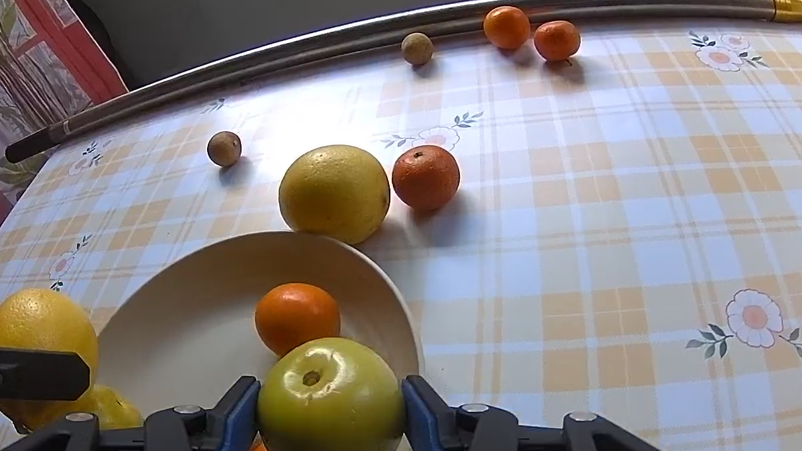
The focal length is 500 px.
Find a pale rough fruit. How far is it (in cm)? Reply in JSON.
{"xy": [336, 187], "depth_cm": 24.3}
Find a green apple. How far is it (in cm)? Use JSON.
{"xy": [329, 402], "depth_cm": 12.0}
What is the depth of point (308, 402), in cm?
12.1
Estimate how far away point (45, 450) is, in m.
0.075
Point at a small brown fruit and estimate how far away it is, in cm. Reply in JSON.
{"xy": [417, 47], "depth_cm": 36.4}
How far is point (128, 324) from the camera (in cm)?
27.4
